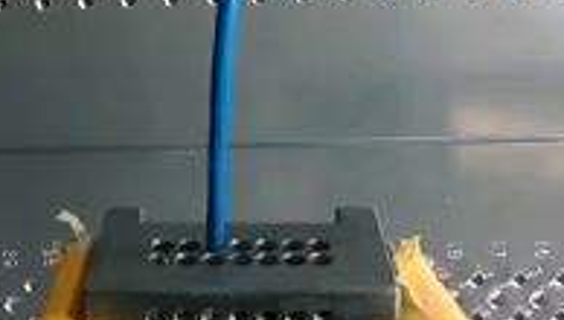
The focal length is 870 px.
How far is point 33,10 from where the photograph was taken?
39.9cm

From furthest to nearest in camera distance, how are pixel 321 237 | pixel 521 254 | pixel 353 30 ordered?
pixel 521 254
pixel 353 30
pixel 321 237

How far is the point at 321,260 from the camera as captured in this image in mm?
121

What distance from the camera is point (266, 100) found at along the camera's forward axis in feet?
1.35

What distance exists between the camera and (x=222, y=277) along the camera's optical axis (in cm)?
11.6

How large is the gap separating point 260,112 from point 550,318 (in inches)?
6.88

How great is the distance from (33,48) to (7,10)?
21 millimetres

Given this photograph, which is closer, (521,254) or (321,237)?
(321,237)

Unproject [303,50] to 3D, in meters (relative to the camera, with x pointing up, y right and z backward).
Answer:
(0.050, 0.010, -0.404)

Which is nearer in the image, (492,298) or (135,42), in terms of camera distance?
(135,42)

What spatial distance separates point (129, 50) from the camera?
404 millimetres

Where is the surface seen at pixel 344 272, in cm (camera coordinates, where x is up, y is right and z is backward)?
(-1.5, 0.8, -11.8)

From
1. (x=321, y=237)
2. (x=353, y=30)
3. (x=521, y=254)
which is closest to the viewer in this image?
(x=321, y=237)

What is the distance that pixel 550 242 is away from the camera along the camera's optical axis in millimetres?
428

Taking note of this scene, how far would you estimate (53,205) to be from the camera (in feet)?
1.39

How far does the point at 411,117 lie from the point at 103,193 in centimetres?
15.2

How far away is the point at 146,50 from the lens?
0.40 m

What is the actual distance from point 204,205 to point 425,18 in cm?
13.6

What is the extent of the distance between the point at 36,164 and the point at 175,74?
82 mm

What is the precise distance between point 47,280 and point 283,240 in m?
0.34

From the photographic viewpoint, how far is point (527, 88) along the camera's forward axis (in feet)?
1.34

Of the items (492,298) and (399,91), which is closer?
(399,91)

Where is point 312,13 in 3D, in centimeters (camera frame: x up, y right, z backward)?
(6.7, 1.4, -40.0)
